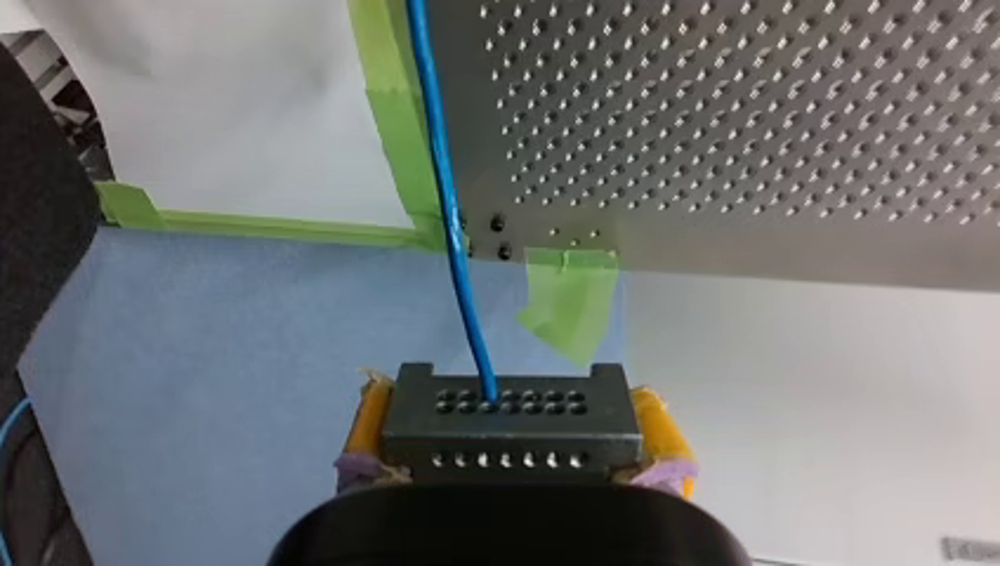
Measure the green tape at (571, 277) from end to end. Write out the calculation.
Physical size ≈ 7.7 cm
Edge pixels: (562, 353), (573, 252)
Size in the image = sqrt((573 - 562)^2 + (353 - 252)^2) = 102 px
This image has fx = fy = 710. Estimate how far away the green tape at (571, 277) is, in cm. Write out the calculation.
Depth = focal length * physical size / size in the image = 710 * 7.7 / 102 = 53.6 cm
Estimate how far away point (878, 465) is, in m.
0.852
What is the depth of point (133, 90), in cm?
53.3
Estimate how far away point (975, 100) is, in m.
0.373
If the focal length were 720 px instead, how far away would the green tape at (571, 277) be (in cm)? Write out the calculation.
Depth = focal length * physical size / size in the image = 720 * 7.7 / 102 = 54.4 cm
